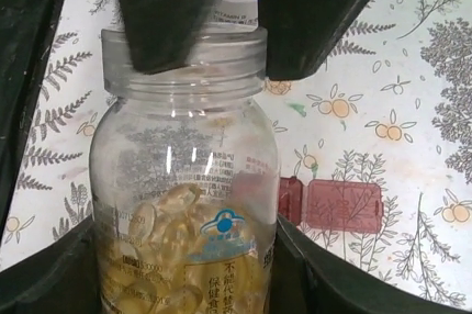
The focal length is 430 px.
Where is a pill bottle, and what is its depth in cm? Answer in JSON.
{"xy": [184, 157], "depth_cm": 9.5}
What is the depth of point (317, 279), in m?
0.087
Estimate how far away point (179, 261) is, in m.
0.099
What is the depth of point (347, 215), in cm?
23.0
